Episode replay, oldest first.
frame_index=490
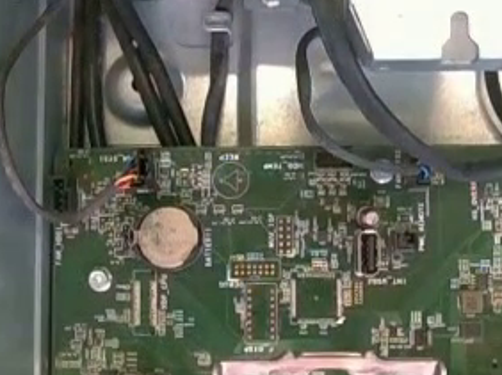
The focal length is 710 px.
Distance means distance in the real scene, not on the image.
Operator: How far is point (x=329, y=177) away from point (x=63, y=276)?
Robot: About 4 inches, straight-line.
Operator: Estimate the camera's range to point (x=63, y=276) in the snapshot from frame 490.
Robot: Looks like 9 inches.
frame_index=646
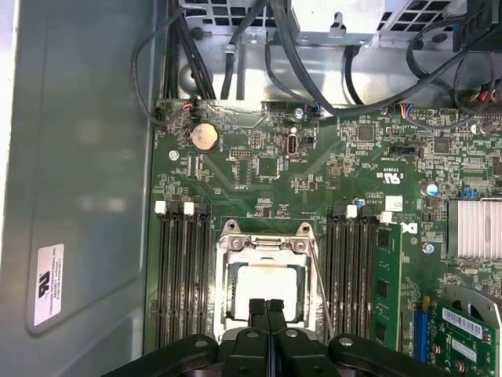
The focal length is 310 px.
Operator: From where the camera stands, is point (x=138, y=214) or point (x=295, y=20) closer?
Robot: That would be point (x=295, y=20).
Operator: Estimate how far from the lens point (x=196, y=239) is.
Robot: Approximately 9 inches.
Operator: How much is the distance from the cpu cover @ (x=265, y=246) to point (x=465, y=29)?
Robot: Just about 7 inches.
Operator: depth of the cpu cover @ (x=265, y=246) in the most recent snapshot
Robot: I'd say 9 inches.
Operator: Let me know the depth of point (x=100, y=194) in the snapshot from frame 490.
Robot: The depth is 9 inches.
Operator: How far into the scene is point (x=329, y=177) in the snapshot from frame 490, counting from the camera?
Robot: It's 9 inches away.
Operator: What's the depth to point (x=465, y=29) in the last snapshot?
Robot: I'd say 7 inches.
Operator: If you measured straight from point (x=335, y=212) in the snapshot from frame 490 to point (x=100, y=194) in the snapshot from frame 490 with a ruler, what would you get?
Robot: My estimate is 3 inches.
